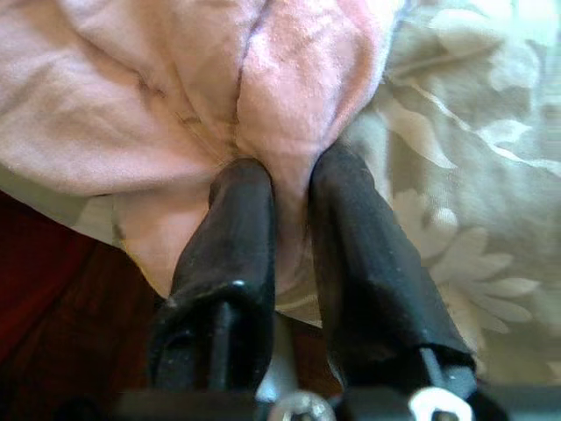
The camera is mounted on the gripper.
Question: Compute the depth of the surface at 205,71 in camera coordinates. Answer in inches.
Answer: ~3.4 inches

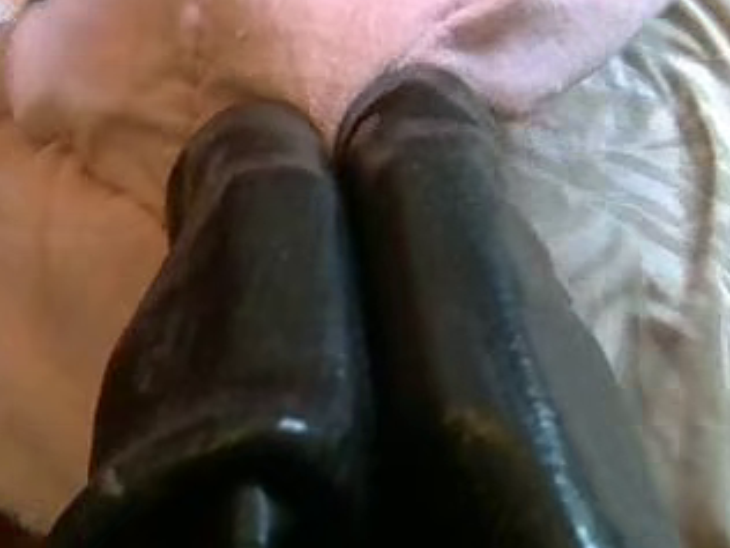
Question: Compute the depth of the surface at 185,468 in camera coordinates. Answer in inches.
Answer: ~2.8 inches

